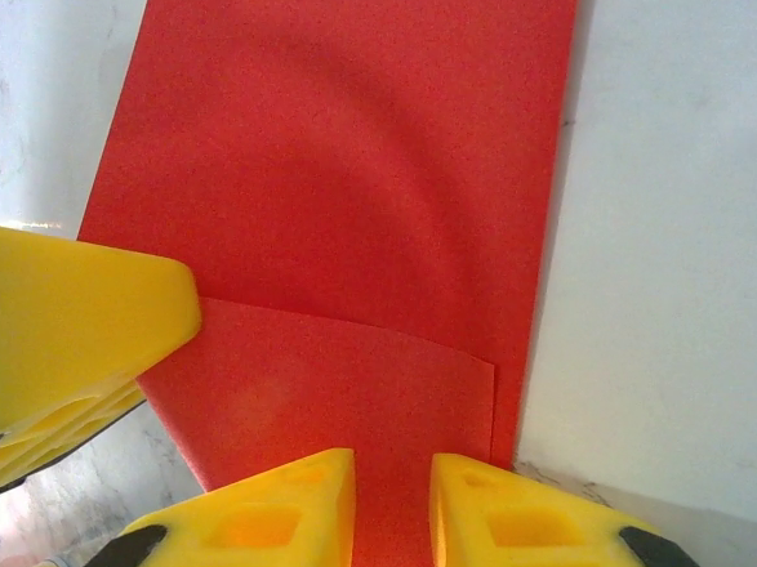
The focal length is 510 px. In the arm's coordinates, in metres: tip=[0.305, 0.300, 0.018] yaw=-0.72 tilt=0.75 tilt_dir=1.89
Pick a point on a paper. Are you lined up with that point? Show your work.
Paper: pixel (355, 161)
Spot straight below the gripper: (403, 473)
Error right in the image: about -0.011 m
Error up in the image: about 0.058 m
Image right, in the arm's axes = (cos(yaw), sin(yaw)) = (cos(-0.72), sin(-0.72)) = (0.752, -0.659)
Image up, in the arm's axes = (-sin(yaw), cos(yaw)) = (0.659, 0.752)
Move = error right * image right + error up * image up = -0.011 * (0.752, -0.659) + 0.058 * (0.659, 0.752) = (0.030, 0.051) m
Goal = tip + move = (0.305, 0.300) + (0.030, 0.051) = (0.335, 0.351) m
Distance to move = sqrt(0.030^2 + 0.051^2) = 0.059 m
Lined up (within 0.02 m)? 0.059 >= 0.02, so no
